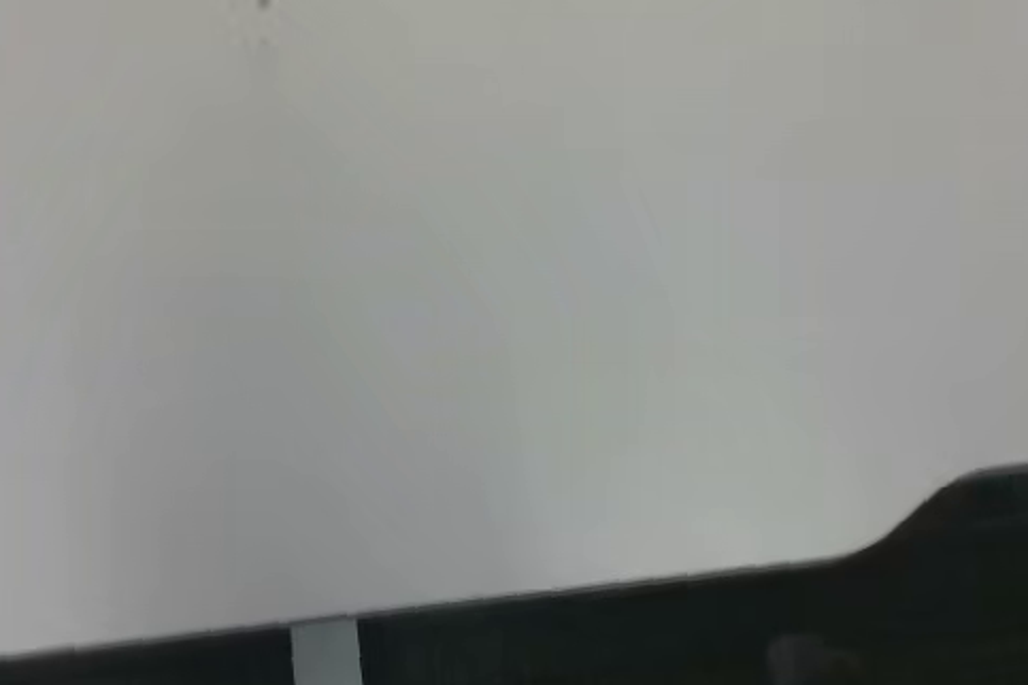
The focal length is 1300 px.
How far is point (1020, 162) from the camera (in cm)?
49.7
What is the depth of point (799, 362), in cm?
47.5
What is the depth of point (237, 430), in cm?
46.0
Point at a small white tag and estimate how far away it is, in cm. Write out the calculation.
Position in the image: (328, 673)
Edges: (295, 674), (360, 668)
Span in the image = √((360 - 295)² + (674 - 668)²) = 65 px
Actual span ≈ 5.9 cm
Distance from the camera = focal length · actual span / span in the image = 1300 · 5.9 / 65 = 118.0 cm
